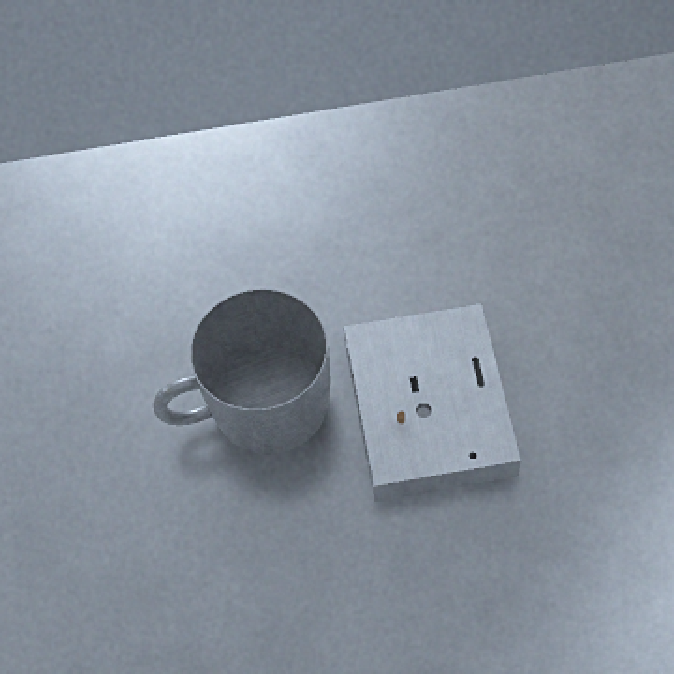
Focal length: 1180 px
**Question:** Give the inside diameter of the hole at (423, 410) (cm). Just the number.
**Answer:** 1

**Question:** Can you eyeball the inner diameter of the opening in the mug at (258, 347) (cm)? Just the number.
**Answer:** 9

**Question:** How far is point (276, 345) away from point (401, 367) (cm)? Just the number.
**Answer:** 10

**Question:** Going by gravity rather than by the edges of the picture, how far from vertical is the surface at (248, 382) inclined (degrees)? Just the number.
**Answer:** 90

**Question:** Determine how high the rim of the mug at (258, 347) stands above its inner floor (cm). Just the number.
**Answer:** 8

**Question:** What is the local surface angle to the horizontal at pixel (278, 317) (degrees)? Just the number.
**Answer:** 88

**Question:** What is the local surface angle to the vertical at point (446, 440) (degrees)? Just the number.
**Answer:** 90

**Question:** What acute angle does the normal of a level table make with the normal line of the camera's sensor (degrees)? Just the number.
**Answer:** 28

